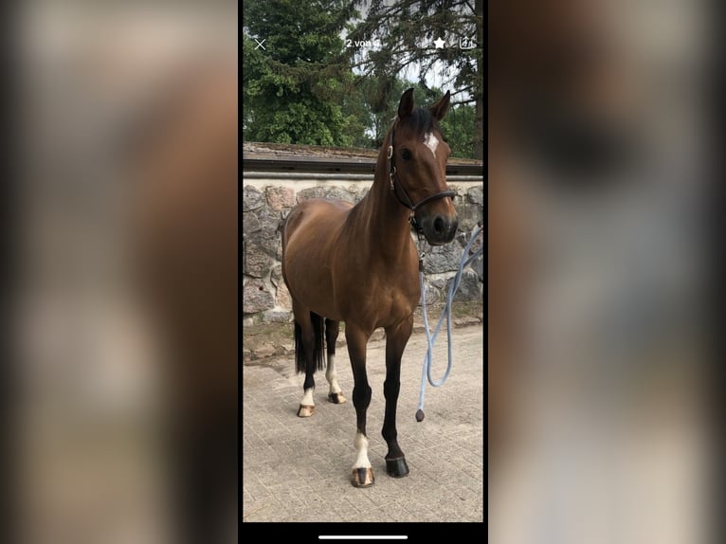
From where the picture was taken, the bay horse is about 2.68 m away.
